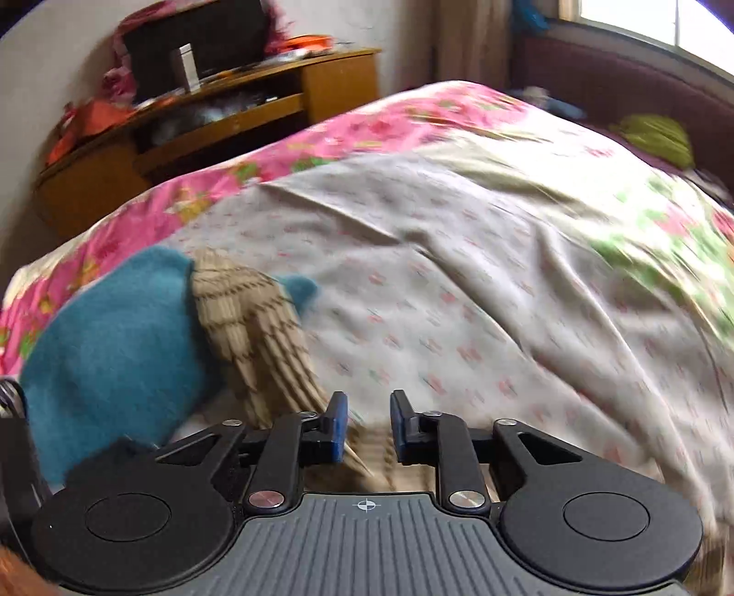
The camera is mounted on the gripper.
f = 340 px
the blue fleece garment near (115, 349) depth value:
23.3 centimetres
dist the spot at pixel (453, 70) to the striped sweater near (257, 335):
215.6 centimetres
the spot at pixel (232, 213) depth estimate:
47.2 centimetres
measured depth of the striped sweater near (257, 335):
26.5 centimetres
